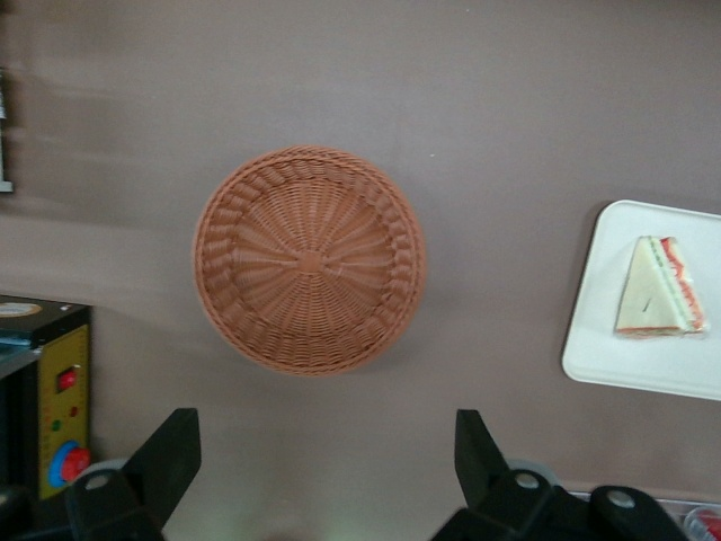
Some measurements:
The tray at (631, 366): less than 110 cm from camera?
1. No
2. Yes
2
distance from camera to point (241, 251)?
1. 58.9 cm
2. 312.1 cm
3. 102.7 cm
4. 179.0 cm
1
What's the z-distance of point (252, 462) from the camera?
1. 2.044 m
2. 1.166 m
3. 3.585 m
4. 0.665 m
4
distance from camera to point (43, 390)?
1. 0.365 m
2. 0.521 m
2
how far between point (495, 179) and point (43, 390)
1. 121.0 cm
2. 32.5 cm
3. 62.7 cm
3
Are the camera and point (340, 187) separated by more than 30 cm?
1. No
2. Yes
2
